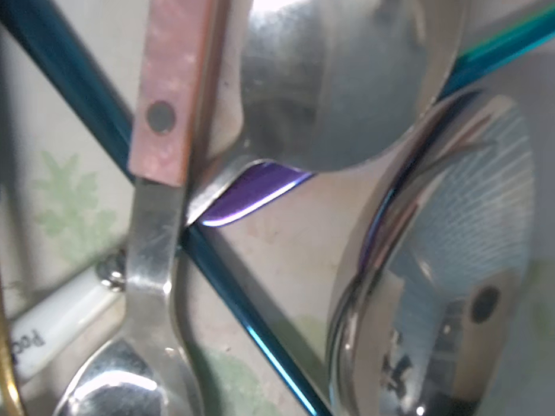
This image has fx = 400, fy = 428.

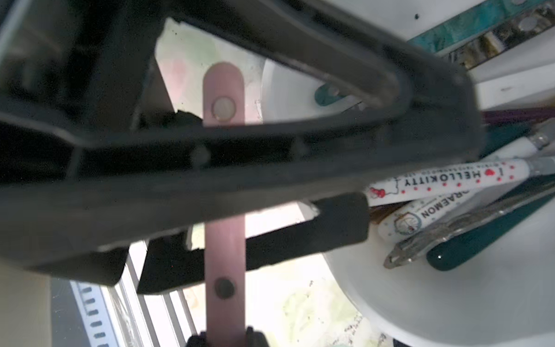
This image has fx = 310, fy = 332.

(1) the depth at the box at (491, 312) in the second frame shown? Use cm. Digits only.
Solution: 16.8
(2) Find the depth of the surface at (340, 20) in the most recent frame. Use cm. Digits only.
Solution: 6.3
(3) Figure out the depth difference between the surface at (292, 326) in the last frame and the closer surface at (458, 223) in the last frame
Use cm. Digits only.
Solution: 5.2
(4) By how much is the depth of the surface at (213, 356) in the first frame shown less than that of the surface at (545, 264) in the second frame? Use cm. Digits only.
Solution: 8.7
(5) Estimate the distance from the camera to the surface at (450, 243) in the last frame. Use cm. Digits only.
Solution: 19.3
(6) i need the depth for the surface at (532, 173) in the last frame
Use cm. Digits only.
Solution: 17.2
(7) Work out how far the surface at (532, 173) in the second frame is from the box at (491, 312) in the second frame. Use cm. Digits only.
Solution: 6.4
